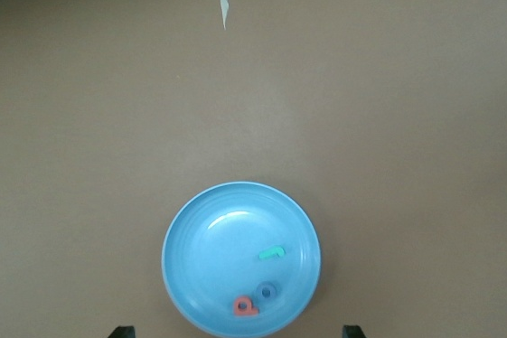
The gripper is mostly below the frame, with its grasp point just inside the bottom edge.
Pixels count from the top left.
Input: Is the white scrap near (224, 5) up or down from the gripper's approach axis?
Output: up
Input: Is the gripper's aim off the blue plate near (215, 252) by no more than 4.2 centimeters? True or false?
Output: false
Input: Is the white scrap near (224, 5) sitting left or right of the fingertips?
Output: left
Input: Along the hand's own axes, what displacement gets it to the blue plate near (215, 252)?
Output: left 5.1 centimeters, down 3.0 centimeters, forward 29.0 centimeters
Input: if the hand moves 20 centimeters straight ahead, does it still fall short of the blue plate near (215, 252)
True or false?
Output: true
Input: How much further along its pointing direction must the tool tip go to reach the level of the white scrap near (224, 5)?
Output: approximately 31.9 centimeters
